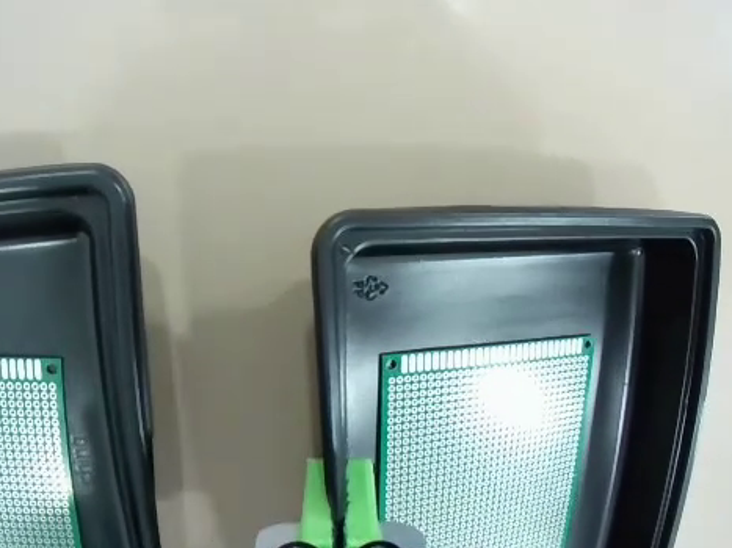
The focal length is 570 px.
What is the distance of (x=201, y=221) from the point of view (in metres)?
0.148

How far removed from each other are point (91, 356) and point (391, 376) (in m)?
0.083

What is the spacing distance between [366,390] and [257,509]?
51mm

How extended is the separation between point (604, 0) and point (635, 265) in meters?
0.105

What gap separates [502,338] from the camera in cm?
16.7

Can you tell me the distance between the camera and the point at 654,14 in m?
0.201

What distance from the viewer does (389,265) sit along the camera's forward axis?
0.506ft

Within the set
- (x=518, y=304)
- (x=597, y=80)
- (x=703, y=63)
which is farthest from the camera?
(x=703, y=63)

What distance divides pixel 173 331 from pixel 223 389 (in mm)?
22

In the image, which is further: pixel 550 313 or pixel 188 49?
pixel 550 313

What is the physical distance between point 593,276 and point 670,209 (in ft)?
0.215

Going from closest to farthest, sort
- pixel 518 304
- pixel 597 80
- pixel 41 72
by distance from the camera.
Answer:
1. pixel 41 72
2. pixel 518 304
3. pixel 597 80

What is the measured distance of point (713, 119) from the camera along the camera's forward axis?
8.53 inches

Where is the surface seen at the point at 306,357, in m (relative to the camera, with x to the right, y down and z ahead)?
(-0.017, 0.024, 0.160)

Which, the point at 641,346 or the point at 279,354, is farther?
the point at 641,346

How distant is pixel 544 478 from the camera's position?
17.9 cm

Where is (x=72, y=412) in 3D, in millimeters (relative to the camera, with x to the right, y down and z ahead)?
(-80, 37, 137)

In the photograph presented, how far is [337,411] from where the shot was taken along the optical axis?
0.122 meters

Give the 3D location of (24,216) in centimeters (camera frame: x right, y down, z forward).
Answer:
(-7.9, -1.5, 11.5)

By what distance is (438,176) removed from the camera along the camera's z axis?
0.560ft

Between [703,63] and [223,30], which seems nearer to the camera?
[223,30]

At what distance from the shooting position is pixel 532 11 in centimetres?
17.9

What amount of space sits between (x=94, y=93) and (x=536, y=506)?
191mm
